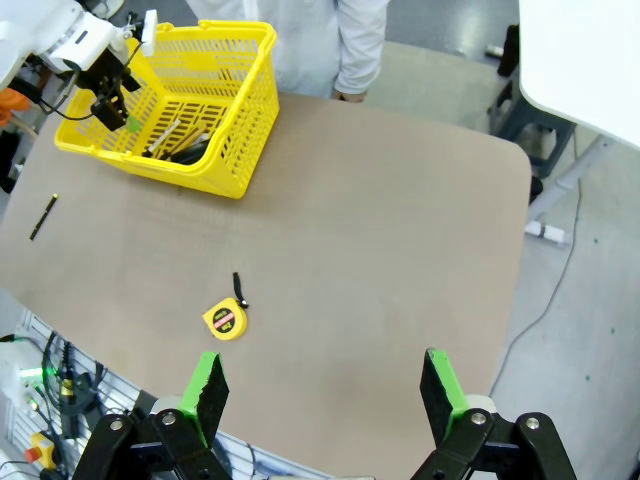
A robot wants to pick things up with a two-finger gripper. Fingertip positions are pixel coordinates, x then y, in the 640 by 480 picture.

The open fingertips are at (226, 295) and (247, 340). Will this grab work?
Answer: Yes

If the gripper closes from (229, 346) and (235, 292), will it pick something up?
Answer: Yes

